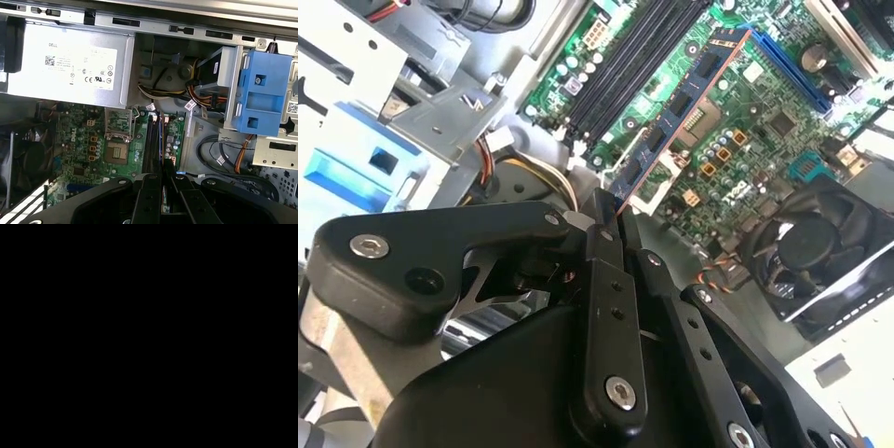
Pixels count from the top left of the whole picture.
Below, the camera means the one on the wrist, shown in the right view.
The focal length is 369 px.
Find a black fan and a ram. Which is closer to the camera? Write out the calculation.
Black fan: at (810, 246), depth ≈ 26.1 cm
Ram: at (680, 103), depth ≈ 14.3 cm
Compare the depths: 14.3 < 26.1
Closer: ram
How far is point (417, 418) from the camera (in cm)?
5.2
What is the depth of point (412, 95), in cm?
20.7
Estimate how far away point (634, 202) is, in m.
0.327
